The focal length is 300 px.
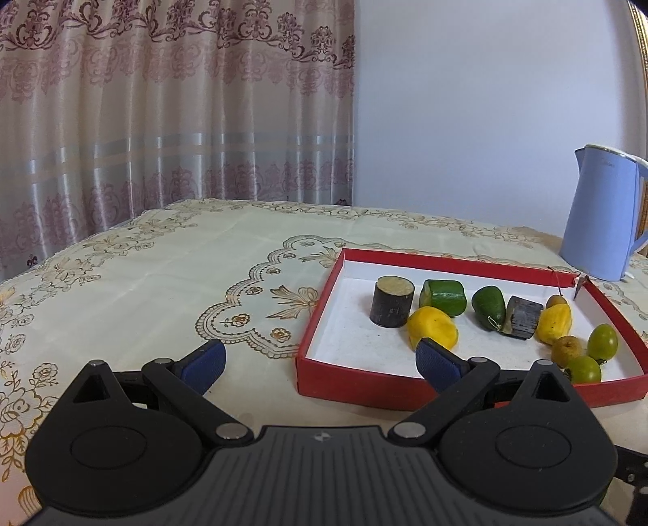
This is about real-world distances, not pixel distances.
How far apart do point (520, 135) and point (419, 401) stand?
1.235 meters

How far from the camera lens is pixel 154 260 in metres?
0.382

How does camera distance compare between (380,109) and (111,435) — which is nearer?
(111,435)

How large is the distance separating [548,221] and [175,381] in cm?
137.0

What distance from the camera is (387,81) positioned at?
3.721 ft

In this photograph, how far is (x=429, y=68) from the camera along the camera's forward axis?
3.353 feet

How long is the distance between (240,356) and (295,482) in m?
0.189

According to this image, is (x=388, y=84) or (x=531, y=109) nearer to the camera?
(x=531, y=109)

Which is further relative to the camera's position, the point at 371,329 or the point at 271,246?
the point at 271,246

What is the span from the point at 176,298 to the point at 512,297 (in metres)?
0.336

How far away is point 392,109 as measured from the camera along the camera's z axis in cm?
117.3

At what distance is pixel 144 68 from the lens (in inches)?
24.75

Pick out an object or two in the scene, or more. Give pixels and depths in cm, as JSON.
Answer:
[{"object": "curtain", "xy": [174, 121], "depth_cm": 77.3}]

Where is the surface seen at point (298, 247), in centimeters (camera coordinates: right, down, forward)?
(-3.5, -3.1, 44.0)

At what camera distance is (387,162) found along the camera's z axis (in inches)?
50.38

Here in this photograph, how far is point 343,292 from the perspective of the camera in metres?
0.314

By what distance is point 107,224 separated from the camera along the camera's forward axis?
26.65 inches

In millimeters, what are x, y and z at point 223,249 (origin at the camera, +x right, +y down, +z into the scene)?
(-143, -28, 425)
